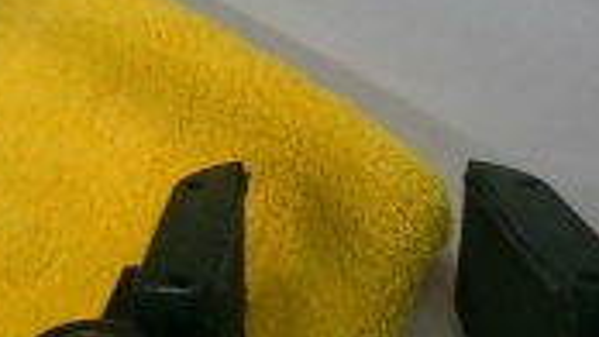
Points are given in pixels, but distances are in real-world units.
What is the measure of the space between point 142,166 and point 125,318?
0.057 m

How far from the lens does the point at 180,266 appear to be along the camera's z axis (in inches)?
2.85

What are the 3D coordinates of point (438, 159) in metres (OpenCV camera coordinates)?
(0.025, -0.001, 0.133)

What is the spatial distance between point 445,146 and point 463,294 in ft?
0.141

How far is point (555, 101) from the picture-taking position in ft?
0.441

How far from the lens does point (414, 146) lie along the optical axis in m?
0.136

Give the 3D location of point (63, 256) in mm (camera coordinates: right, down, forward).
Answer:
(-37, 14, 116)

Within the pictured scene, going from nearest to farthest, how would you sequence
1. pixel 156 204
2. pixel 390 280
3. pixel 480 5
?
1. pixel 390 280
2. pixel 156 204
3. pixel 480 5

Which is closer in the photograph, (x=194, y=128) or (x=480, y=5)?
(x=194, y=128)

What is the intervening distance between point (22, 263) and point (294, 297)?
0.154 feet

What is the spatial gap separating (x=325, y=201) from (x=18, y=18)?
0.091m

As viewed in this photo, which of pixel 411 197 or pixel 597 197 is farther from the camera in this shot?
pixel 597 197

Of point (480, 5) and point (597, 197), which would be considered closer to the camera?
point (597, 197)

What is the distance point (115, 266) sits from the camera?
112mm

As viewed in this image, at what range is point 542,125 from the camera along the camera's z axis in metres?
0.132

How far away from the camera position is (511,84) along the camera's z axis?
13.8 cm

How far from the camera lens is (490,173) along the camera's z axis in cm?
9.3

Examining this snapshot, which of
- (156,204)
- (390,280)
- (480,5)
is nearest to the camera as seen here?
(390,280)

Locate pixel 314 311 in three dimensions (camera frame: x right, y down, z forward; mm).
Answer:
(2, 19, 98)

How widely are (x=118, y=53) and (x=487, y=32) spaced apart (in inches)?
2.77

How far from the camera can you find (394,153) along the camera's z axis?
103mm

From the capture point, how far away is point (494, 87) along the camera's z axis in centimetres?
13.9
